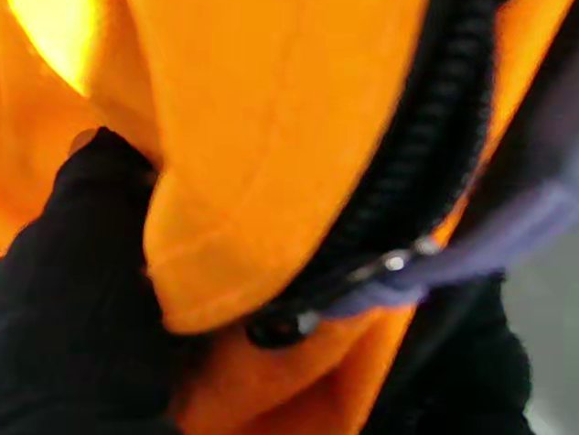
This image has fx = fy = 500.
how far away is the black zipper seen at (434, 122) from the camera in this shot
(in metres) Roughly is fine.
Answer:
0.06 metres from the camera.
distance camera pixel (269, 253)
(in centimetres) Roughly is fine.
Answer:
The depth is 7 centimetres.
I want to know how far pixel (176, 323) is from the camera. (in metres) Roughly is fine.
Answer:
I'd say 0.07 metres.
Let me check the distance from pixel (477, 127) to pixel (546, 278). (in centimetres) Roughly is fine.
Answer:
Somewhere around 61 centimetres.
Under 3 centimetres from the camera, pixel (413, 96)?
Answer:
No
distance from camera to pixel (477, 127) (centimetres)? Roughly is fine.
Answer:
Its depth is about 6 centimetres.
